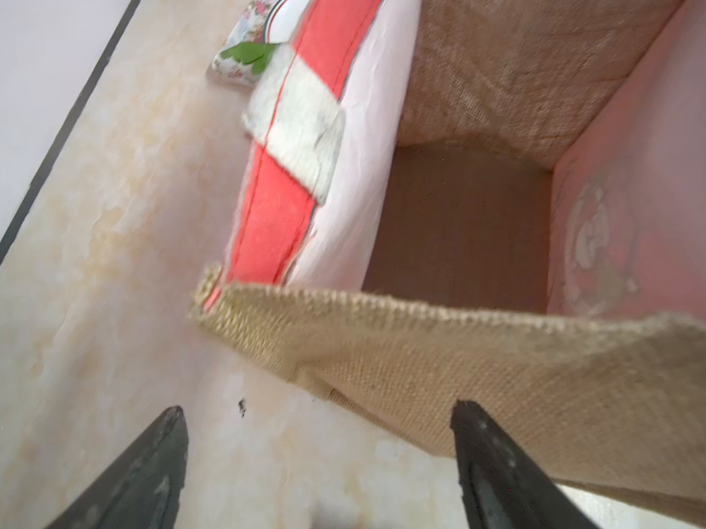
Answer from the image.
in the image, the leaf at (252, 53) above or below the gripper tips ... Above
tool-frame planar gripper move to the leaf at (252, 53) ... Left by 7.5 cm / up by 7.0 cm
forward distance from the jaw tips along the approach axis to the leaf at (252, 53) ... 38.6 cm
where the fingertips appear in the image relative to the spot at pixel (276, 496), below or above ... Above
